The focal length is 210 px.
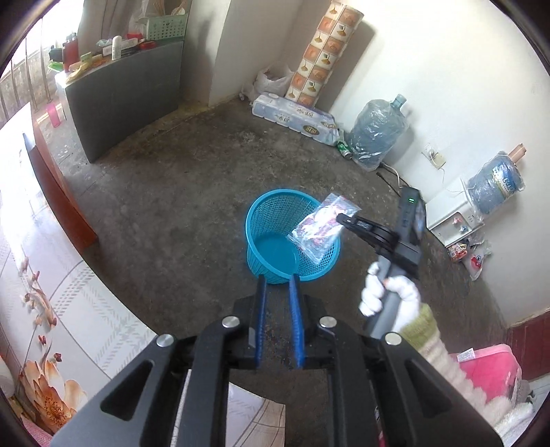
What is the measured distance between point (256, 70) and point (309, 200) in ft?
3.37

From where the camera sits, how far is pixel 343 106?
3.780 feet

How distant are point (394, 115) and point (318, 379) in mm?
1224

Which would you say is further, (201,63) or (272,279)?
(201,63)

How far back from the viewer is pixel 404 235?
0.24m

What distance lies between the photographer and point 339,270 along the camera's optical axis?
771 millimetres

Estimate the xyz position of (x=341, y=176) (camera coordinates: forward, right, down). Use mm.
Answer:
(1029, 340, -279)

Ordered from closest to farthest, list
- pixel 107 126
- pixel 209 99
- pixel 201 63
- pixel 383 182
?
1. pixel 107 126
2. pixel 201 63
3. pixel 209 99
4. pixel 383 182

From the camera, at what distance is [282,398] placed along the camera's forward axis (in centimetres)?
50.6

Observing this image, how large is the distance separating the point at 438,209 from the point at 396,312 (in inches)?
49.42

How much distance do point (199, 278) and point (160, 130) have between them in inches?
28.54

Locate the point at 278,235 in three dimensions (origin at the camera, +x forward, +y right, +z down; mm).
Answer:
(758, 12, 16)

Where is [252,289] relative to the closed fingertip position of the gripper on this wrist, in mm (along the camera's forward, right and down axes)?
(516, -69, 147)

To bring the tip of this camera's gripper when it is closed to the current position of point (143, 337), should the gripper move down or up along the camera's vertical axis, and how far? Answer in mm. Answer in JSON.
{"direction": "down", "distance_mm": 47}

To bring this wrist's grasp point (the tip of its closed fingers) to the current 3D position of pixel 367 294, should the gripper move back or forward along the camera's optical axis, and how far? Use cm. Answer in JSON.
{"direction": "forward", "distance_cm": 13.5}

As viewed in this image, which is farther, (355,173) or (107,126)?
(355,173)

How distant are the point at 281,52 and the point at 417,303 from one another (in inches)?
60.02

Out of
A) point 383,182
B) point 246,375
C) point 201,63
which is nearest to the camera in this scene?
point 246,375

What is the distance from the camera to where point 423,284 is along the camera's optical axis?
2.961 ft

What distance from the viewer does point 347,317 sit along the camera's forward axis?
689mm

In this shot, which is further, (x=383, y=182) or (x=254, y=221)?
(x=383, y=182)

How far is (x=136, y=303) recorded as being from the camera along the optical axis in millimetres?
508

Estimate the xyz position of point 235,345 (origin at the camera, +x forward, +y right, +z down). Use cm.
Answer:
(7.0, -1.5, 4.3)

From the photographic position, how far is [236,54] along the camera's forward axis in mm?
803

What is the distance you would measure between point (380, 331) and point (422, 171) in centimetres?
134.6

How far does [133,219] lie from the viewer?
0.61 m

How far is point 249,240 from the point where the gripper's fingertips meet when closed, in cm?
35.9
